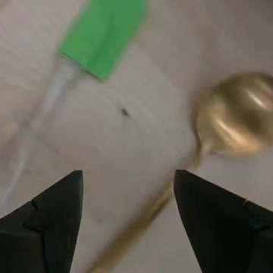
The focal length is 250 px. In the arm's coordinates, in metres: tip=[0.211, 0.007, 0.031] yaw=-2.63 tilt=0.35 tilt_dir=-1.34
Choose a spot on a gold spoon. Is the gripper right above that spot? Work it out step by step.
Gold spoon: pixel (243, 114)
Going straight down, the gripper lands at: (114, 167)
Offset right in the image ≈ 0.070 m
Offset up in the image ≈ 0.032 m
Image right, in the arm's axes = (cos(yaw), sin(yaw)) = (cos(-2.63), sin(-2.63)) = (-0.872, -0.490)
Image up, in the arm's axes = (-sin(yaw), cos(yaw)) = (0.490, -0.872)
Move = offset right · image right + offset up · image up = 0.070 · (-0.872, -0.490) + 0.032 · (0.490, -0.872) = (-0.045, -0.062) m
Target = tip + move = (0.211, 0.007) + (-0.045, -0.062) = (0.166, -0.055) m
Distance to move = √((-0.045)² + (-0.062)²) = 0.077 m
Lined up (within 0.02 m)? 0.077 ≥ 0.02, so no
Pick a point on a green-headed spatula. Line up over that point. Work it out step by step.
Green-headed spatula: pixel (103, 34)
Going straight down, the gripper lands at: (114, 167)
Offset right in the image ≈ -0.008 m
Offset up in the image ≈ 0.079 m
Image right, in the arm's axes = (cos(yaw), sin(yaw)) = (cos(-2.63), sin(-2.63)) = (-0.872, -0.490)
Image up, in the arm's axes = (-sin(yaw), cos(yaw)) = (0.490, -0.872)
Move = offset right · image right + offset up · image up = -0.008 · (-0.872, -0.490) + 0.079 · (0.490, -0.872) = (0.046, -0.065) m
Target = tip + move = (0.211, 0.007) + (0.046, -0.065) = (0.257, -0.058) m
Distance to move = √(0.046² + (-0.065)²) = 0.080 m
Lined up to begin with (within 0.02 m)? 0.080 ≥ 0.02, so no
